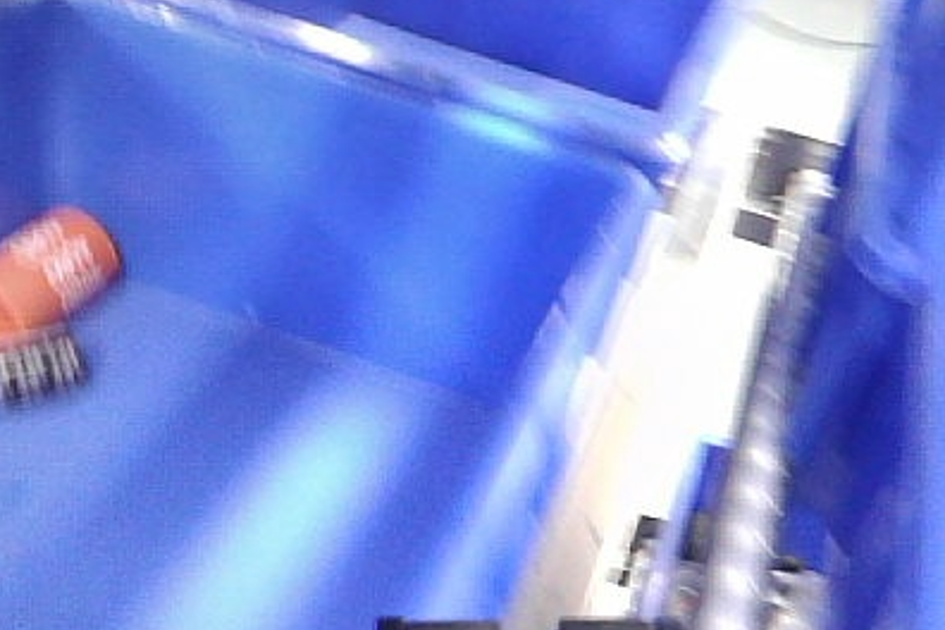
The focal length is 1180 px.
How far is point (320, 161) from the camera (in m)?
0.57
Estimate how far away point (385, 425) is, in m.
0.61
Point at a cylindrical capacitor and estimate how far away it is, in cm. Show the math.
Location: (34, 275)
Endpoints: (3, 242), (58, 323)
Size in pixels = sqrt((58 - 3)^2 + (323 - 242)^2) = 98 px
Physical size: about 4.5 cm
Depth = focal length * physical size / size in pixels = 1180 * 4.5 / 98 = 54.2 cm
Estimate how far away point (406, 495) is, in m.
0.58
